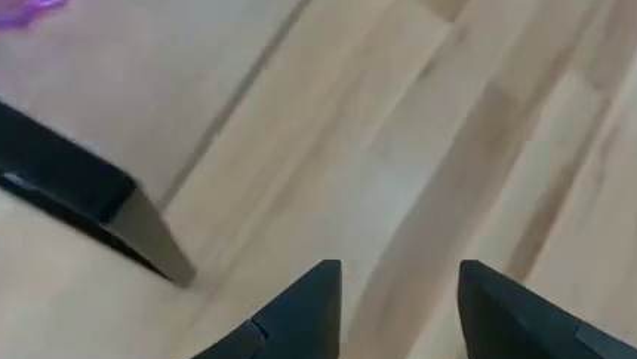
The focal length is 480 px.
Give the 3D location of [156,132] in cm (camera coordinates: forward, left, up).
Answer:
(28.6, 9.2, 2.6)

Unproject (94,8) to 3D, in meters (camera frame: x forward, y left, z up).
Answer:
(0.301, 0.132, 0.101)

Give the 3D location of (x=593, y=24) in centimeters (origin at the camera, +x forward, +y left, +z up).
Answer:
(35.9, -21.5, 12.1)

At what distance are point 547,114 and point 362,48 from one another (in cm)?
14.0

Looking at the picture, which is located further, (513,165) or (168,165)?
(513,165)

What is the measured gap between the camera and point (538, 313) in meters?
0.074

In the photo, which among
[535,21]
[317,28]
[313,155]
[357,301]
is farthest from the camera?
[535,21]

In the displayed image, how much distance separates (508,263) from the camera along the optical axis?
0.295 m

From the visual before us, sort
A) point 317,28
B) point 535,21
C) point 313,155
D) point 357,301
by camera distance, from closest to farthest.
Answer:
point 357,301, point 313,155, point 317,28, point 535,21

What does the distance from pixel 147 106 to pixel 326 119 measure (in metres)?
0.105

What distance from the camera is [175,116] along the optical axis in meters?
0.290

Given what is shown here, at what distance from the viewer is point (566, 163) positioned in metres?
0.322

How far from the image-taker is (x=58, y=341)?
249 millimetres

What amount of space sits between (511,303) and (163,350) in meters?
0.220

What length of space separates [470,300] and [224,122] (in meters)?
0.226

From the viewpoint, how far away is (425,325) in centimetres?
27.7

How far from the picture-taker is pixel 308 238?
282 mm

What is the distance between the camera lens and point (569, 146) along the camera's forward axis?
1.070 feet

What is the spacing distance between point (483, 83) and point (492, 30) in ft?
0.148

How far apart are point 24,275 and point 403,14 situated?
0.277m

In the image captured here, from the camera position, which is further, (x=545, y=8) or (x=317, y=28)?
(x=545, y=8)

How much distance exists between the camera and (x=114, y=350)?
0.251 metres

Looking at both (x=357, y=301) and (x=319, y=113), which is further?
(x=319, y=113)
